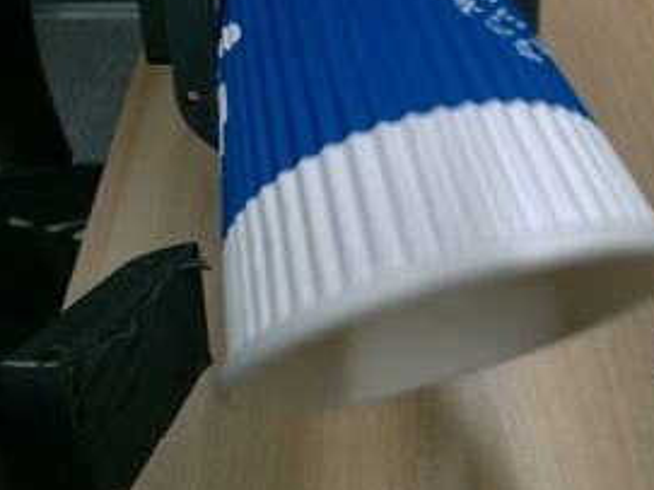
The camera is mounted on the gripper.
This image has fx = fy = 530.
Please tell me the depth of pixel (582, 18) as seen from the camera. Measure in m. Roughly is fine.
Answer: 0.25 metres
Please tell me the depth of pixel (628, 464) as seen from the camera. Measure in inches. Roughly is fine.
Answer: 6 inches
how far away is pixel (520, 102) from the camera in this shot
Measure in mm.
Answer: 68 millimetres
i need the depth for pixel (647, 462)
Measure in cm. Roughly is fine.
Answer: 14 centimetres
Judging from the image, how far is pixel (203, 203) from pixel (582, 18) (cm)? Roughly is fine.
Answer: 20 centimetres
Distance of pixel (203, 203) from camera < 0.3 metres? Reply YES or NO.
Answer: YES
